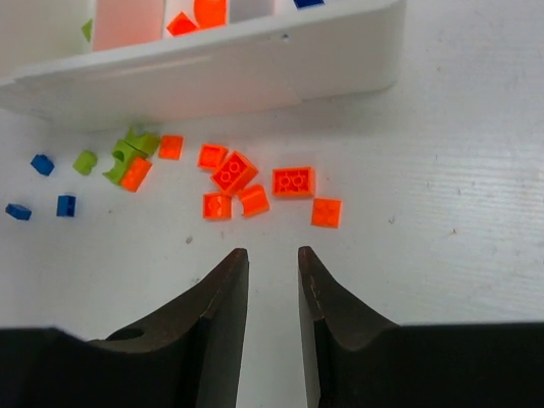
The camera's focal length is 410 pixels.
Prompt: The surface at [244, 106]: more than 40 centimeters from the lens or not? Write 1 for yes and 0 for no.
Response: 0

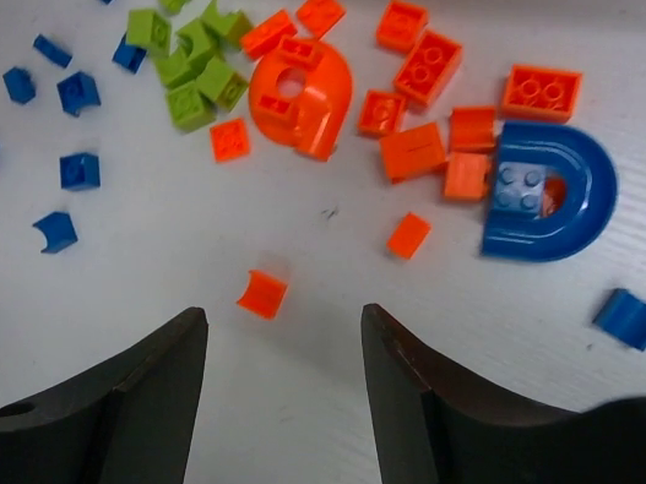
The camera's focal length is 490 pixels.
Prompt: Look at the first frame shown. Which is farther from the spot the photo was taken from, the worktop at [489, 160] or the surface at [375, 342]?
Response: worktop at [489, 160]

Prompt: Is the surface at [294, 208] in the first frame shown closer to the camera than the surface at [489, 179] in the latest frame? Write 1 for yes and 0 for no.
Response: 0

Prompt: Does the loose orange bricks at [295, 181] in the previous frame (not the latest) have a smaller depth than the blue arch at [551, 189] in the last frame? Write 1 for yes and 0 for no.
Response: 0

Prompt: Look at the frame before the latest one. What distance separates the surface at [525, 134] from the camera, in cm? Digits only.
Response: 20.3

